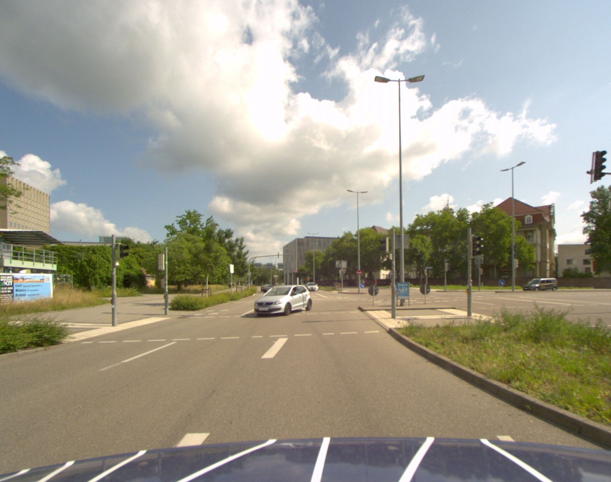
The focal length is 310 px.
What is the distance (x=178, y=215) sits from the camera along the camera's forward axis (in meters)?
59.5

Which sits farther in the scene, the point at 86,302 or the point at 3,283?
the point at 86,302

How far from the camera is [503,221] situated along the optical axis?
63.0 m

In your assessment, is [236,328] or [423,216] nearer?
[236,328]

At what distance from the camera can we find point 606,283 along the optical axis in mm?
55575

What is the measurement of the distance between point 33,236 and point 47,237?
201cm

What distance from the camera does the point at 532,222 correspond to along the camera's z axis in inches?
2853

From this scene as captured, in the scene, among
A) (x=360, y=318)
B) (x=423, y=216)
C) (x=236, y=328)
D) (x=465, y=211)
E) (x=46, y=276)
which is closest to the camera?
(x=236, y=328)

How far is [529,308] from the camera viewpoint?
1403 cm

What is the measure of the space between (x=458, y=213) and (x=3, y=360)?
78.3m

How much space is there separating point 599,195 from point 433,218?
35.7 m

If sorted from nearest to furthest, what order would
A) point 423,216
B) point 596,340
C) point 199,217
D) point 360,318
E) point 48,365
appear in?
1. point 596,340
2. point 48,365
3. point 360,318
4. point 199,217
5. point 423,216

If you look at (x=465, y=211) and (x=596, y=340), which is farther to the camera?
(x=465, y=211)

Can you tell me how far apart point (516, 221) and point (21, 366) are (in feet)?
251

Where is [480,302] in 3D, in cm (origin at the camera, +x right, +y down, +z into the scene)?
(1109, 388, 1822)

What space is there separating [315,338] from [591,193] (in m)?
87.8

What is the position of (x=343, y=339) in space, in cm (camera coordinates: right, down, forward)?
(109, 274, 816)

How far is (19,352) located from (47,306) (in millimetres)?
11652

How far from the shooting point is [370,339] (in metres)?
7.93

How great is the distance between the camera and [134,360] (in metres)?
7.01

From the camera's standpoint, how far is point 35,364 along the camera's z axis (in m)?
7.08

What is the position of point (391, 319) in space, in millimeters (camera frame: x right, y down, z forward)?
(3487, 3172, 11825)

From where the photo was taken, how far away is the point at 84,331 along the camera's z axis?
11481 mm
